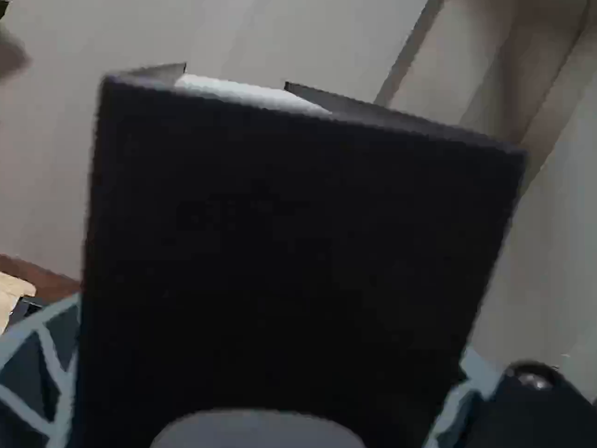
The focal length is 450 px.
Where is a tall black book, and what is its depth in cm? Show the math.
Location: (293, 249)
Edge pixels: (81, 335), (446, 393)
Apparent size = √((446 − 81)² + (393 − 335)²) = 370 px
True size ≈ 5.2 cm
Depth = focal length × true size ÷ apparent size = 450 × 5.2 ÷ 370 = 6.3 cm
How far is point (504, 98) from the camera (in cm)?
179.0
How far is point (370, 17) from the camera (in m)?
1.44
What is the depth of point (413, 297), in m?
0.06
